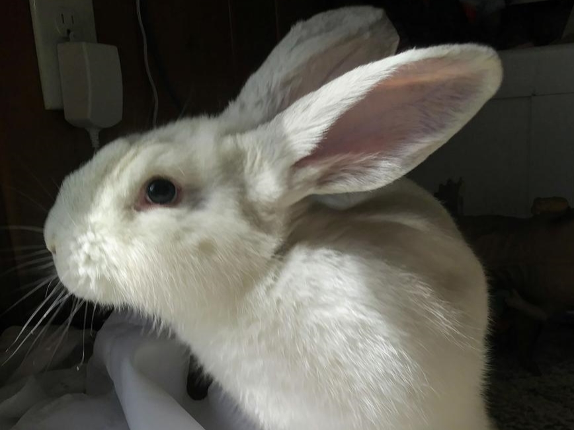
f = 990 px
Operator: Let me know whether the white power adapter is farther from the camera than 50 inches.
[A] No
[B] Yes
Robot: [A]
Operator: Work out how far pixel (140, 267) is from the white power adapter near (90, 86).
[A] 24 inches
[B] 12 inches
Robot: [B]
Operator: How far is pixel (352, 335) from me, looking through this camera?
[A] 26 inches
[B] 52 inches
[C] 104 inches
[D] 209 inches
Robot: [A]
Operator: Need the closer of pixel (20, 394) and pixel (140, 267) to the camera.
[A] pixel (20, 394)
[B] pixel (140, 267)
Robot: [B]
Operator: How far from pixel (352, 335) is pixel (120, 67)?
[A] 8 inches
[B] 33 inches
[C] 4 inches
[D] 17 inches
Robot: [D]
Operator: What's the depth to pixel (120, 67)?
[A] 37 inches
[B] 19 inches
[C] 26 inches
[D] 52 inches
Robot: [A]
